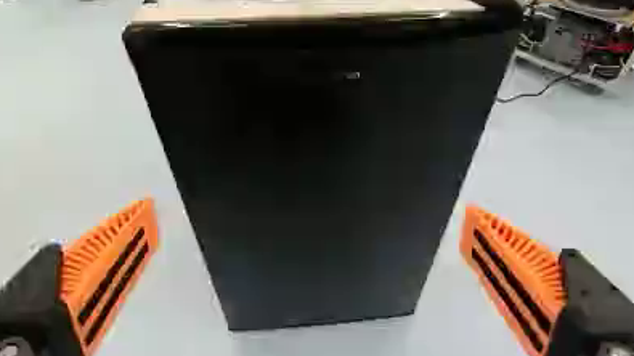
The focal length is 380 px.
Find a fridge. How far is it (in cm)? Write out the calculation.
Position in the image: (323, 159)
Edges: (158, 132), (485, 125)
Size in pixels = sqrt((485 - 158)**2 + (132 - 125)**2) = 327 px
Physical size ~ 45.9 cm
Distance = focal length * physical size / size in pixels = 380 * 45.9 / 327 = 53.3 cm
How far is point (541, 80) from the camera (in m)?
1.778
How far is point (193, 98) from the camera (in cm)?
48.4
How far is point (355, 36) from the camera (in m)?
0.453
